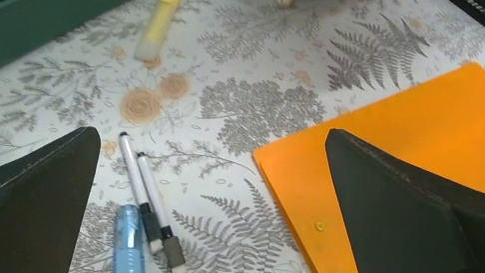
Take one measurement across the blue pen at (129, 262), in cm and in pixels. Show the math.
True size ≈ 2.3 cm
Endpoints: (114, 262), (144, 262)
Apparent size = 144 - 114 = 30 px
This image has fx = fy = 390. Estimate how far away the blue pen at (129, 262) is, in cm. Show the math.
Distance = focal length · true size / apparent size = 390 · 2.3 / 30 = 29.9 cm
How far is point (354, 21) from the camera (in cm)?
48.3
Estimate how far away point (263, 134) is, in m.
0.392
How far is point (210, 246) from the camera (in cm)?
33.3
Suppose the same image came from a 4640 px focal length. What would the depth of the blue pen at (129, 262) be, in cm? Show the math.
Distance = focal length · true size / apparent size = 4640 · 2.3 / 30 = 355.7 cm
